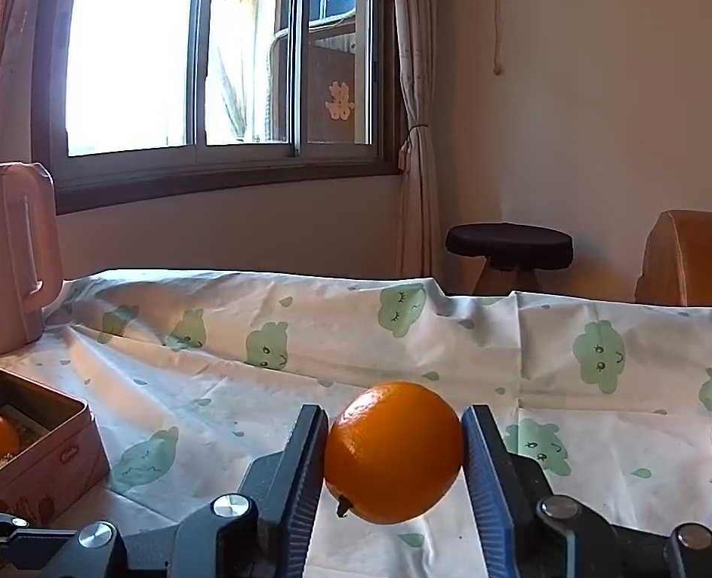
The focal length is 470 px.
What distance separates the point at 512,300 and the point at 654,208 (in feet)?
6.851

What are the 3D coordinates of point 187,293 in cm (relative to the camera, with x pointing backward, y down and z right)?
(-46.8, 0.4, -17.8)

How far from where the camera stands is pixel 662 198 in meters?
1.903

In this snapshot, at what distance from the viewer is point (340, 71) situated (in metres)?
2.144

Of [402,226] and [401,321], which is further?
[402,226]

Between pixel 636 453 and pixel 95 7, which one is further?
pixel 95 7

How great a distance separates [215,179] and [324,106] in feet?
2.676

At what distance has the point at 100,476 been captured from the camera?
0.248 m

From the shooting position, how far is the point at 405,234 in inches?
95.39

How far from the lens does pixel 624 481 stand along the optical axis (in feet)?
0.762

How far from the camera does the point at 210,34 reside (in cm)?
146.5

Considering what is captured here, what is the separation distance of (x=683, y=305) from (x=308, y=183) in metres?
1.470

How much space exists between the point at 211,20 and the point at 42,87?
0.716m

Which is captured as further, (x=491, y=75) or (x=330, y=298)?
(x=491, y=75)

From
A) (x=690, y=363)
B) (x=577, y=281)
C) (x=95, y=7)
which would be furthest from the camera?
(x=577, y=281)

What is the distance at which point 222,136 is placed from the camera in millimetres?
1638

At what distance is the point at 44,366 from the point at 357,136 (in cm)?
213.1

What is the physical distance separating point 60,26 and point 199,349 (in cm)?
118.0

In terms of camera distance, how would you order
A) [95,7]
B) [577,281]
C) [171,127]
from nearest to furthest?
1. [95,7]
2. [171,127]
3. [577,281]

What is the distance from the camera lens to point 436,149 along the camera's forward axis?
243.8 cm

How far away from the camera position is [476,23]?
7.383ft

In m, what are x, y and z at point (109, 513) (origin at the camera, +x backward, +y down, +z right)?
(-0.218, 0.127, -0.145)

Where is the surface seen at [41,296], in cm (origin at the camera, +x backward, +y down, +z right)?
(-44.5, 0.6, -36.4)
